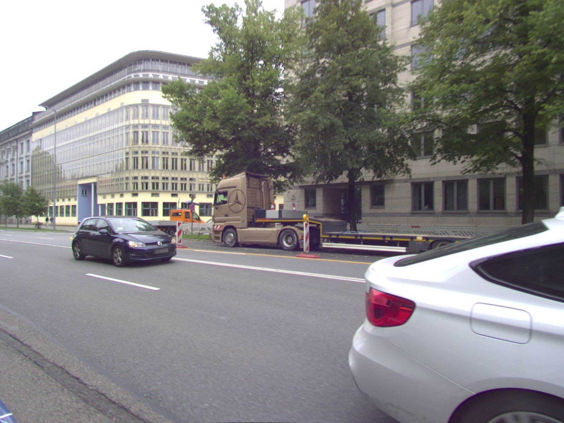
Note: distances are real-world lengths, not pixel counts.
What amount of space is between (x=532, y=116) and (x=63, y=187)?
2587 inches

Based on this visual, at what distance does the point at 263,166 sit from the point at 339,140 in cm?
567

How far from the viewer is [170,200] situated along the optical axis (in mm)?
47406

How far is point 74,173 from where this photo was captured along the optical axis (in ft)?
186

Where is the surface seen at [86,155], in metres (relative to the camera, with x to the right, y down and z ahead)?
(-31.56, -8.70, 54.38)

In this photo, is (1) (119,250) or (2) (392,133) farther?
(2) (392,133)

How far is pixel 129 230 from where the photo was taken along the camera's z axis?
11.8 m

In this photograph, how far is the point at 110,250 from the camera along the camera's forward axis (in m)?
10.1

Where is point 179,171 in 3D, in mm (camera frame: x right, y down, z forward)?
(-14240, -5417, 47909)

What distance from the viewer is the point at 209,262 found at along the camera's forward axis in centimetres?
1140

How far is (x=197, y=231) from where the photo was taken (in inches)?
1236

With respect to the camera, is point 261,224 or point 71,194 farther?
point 71,194

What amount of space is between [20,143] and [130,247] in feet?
276

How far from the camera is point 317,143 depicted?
642 inches

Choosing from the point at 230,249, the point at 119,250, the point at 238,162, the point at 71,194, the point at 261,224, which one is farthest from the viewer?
the point at 71,194

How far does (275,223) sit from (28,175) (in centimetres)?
7669

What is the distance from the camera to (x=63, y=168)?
59.3 meters

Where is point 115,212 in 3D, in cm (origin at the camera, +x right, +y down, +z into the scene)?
(-2383, 13, 4859)

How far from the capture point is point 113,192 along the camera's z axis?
4910cm

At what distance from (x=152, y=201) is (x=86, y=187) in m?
15.9

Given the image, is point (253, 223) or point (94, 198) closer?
point (253, 223)

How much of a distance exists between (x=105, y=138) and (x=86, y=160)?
6.73 meters

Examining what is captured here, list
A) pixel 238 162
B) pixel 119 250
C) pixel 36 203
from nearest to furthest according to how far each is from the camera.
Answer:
pixel 119 250
pixel 238 162
pixel 36 203
